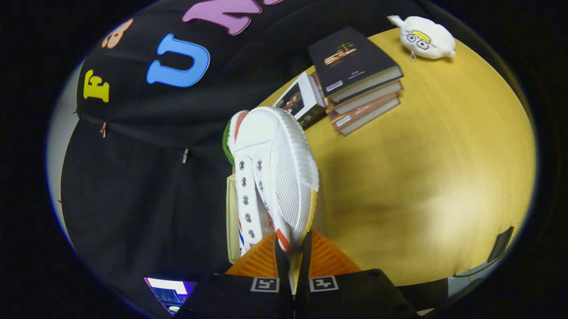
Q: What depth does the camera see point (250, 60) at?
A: 60.7 cm.
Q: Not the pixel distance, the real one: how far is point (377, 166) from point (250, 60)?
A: 68.6 cm.
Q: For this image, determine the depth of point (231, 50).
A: 53.9 cm.
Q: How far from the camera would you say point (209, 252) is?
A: 87.8 cm.
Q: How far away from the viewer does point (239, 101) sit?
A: 83.9 cm.
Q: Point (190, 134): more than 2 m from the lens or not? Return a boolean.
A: False
